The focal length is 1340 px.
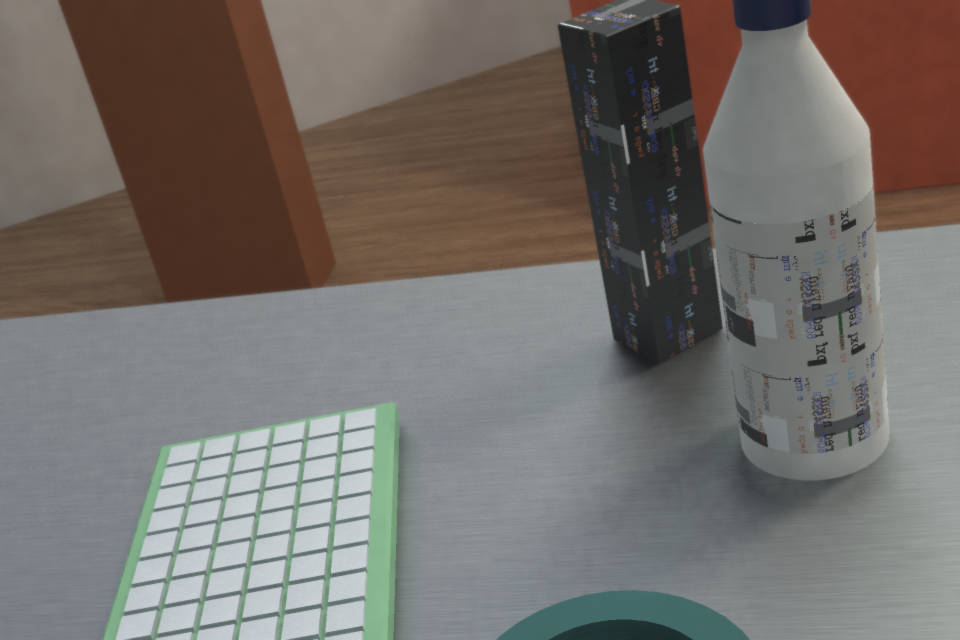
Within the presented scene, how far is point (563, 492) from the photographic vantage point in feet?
2.085

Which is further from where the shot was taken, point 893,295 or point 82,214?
point 82,214

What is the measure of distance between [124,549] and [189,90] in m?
1.770

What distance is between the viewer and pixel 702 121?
95.22 inches

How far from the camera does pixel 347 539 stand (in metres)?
0.609

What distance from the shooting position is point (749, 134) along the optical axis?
0.538m

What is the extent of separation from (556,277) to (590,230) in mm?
1728

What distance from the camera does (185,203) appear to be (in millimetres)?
2448

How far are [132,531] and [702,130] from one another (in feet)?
6.219

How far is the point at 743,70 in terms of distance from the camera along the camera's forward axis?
53.9 cm

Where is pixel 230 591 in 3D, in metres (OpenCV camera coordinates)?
(-0.111, 0.120, 0.594)

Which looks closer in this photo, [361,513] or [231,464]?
[361,513]

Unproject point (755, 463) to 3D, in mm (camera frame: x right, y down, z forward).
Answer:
(128, 67, 623)

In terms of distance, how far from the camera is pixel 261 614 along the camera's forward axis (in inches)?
22.66

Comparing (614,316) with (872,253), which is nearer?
(872,253)

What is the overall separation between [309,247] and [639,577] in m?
1.986

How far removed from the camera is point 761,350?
0.581m
